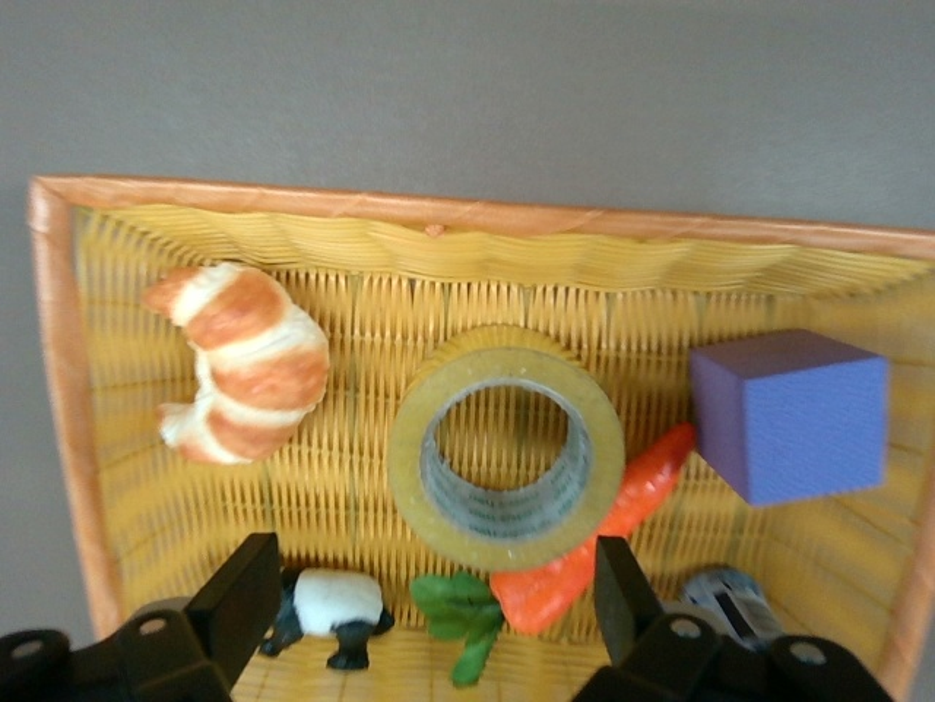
does the tape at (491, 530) fall within 6 centimetres of gripper tips
(Y/N)
N.
How far ahead of your fingertips is the carrot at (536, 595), counting only the way the gripper faces? Reply in plain English.
Roughly 12.0 centimetres.
How far off is the purple block from whoever took this picture? Reply in plain English.
Close to 24.1 centimetres.
Alignment to the carrot, two components please: lateral and vertical. Reply in plain English.
Roughly 4.3 centimetres right and 7.1 centimetres down.
